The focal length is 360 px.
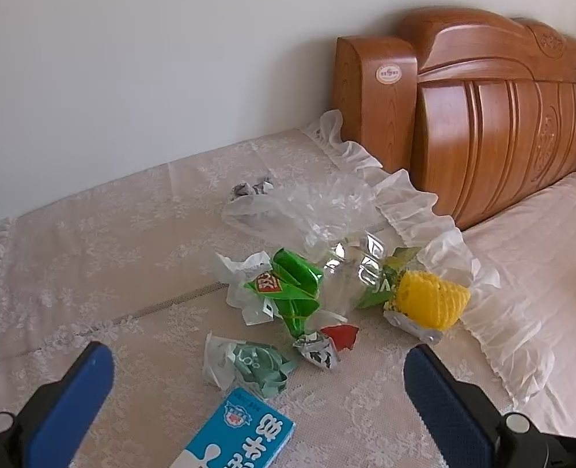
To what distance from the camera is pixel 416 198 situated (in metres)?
0.522

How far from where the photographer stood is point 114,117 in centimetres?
50.5

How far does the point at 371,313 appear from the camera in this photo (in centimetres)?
39.9

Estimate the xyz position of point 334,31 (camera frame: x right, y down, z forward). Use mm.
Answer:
(91, -370, 573)

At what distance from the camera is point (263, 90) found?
597 mm

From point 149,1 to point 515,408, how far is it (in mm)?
727

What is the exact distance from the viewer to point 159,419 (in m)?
0.303

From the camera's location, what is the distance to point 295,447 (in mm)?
294

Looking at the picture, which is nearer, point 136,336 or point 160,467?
point 160,467

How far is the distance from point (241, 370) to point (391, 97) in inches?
20.48

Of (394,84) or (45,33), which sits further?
(394,84)

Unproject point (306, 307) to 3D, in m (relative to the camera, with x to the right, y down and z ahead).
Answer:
(0.018, 0.072, 0.347)

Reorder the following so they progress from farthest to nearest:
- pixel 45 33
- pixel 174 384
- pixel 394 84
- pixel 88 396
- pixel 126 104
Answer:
pixel 394 84
pixel 126 104
pixel 45 33
pixel 174 384
pixel 88 396

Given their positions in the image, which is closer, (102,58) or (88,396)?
(88,396)

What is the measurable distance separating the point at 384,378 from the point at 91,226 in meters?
0.458

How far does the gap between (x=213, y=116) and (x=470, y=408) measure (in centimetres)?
59.7

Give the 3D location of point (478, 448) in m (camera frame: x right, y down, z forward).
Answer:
(0.047, 0.049, 0.064)

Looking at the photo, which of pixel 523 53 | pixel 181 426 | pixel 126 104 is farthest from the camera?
pixel 523 53

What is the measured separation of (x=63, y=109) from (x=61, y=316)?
12.65 inches

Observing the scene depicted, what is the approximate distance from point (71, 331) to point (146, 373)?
11.6 cm

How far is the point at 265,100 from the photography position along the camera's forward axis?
611 mm

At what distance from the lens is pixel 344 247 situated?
452mm

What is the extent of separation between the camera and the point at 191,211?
0.509 meters
